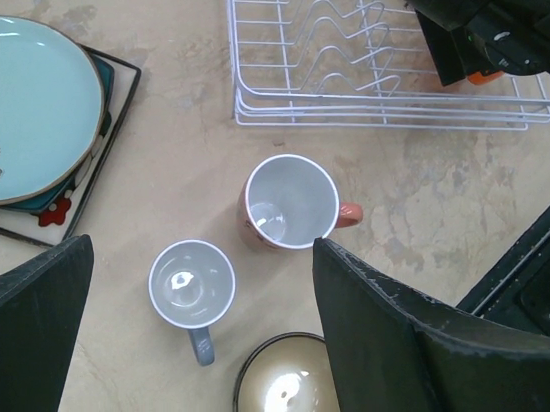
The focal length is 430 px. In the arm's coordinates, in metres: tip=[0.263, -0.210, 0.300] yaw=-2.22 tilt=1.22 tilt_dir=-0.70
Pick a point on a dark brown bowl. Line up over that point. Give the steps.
Dark brown bowl: at (285, 384)
Spot straight below the gripper: (174, 305)
Offset right in the picture: about 0.108 m
Offset up in the picture: about -0.066 m
Picture right, in the arm's axes = (cos(yaw), sin(yaw)) = (cos(-2.22), sin(-2.22)) = (-0.605, -0.797)
Picture up, in the arm's axes = (-sin(yaw), cos(yaw)) = (0.797, -0.605)
Move = offset right * picture right + offset up * picture up = 0.108 * (-0.605, -0.797) + (-0.066) * (0.797, -0.605) = (-0.118, -0.046) m
Target = tip + move = (0.263, -0.210) + (-0.118, -0.046) = (0.145, -0.256) m
Length of the move = sqrt((-0.118)^2 + (-0.046)^2) = 0.127 m
Lined up before moving (within 0.02 m)? 0.127 >= 0.02, so no
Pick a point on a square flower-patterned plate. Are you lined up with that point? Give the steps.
Square flower-patterned plate: at (62, 213)
Spot straight below the gripper: (174, 305)
Offset right in the picture: about -0.109 m
Offset up in the picture: about 0.083 m
Picture right, in the arm's axes = (cos(yaw), sin(yaw)) = (cos(-2.22), sin(-2.22)) = (-0.605, -0.797)
Picture up, in the arm's axes = (-sin(yaw), cos(yaw)) = (0.797, -0.605)
Move = offset right * picture right + offset up * picture up = -0.109 * (-0.605, -0.797) + 0.083 * (0.797, -0.605) = (0.132, 0.037) m
Target = tip + move = (0.263, -0.210) + (0.132, 0.037) = (0.395, -0.173) m
Length of the move = sqrt(0.132^2 + 0.037^2) = 0.137 m
Lined up (within 0.02 m)? 0.137 >= 0.02, so no
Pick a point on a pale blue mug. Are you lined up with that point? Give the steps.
Pale blue mug: at (192, 282)
Spot straight below the gripper: (174, 305)
Offset right in the picture: about 0.016 m
Offset up in the picture: about 0.021 m
Picture right, in the arm's axes = (cos(yaw), sin(yaw)) = (cos(-2.22), sin(-2.22)) = (-0.605, -0.797)
Picture up, in the arm's axes = (-sin(yaw), cos(yaw)) = (0.797, -0.605)
Move = offset right * picture right + offset up * picture up = 0.016 * (-0.605, -0.797) + 0.021 * (0.797, -0.605) = (0.007, -0.025) m
Target = tip + move = (0.263, -0.210) + (0.007, -0.025) = (0.270, -0.235) m
Length of the move = sqrt(0.007^2 + (-0.025)^2) = 0.026 m
Lined up (within 0.02 m)? 0.026 >= 0.02, so no
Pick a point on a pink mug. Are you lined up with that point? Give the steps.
Pink mug: at (290, 202)
Spot straight below the gripper: (174, 305)
Offset right in the picture: about 0.111 m
Offset up in the picture: about 0.102 m
Picture right, in the arm's axes = (cos(yaw), sin(yaw)) = (cos(-2.22), sin(-2.22)) = (-0.605, -0.797)
Picture up, in the arm's axes = (-sin(yaw), cos(yaw)) = (0.797, -0.605)
Move = offset right * picture right + offset up * picture up = 0.111 * (-0.605, -0.797) + 0.102 * (0.797, -0.605) = (0.014, -0.150) m
Target = tip + move = (0.263, -0.210) + (0.014, -0.150) = (0.277, -0.360) m
Length of the move = sqrt(0.014^2 + (-0.150)^2) = 0.151 m
Lined up (within 0.02 m)? 0.151 >= 0.02, so no
